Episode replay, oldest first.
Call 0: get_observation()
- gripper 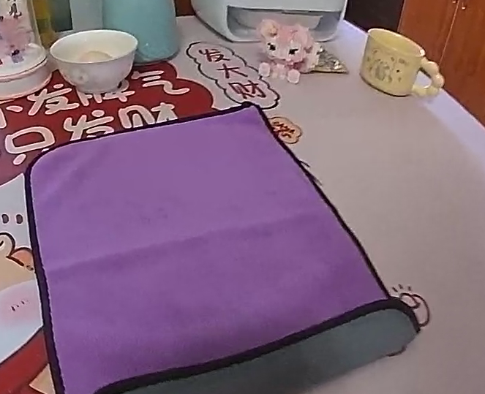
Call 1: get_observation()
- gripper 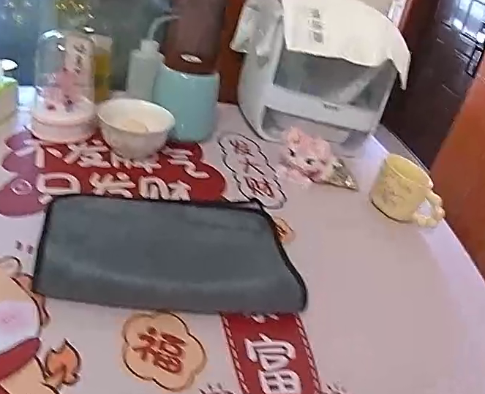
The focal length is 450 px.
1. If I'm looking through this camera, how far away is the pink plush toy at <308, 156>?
About 718 mm from the camera.
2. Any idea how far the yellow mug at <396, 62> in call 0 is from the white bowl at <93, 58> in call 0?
I get 439 mm.
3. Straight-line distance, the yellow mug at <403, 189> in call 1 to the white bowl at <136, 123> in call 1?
Close to 441 mm.
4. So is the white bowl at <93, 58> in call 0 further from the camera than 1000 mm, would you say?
No.
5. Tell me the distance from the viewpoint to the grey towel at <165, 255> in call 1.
Close to 497 mm.
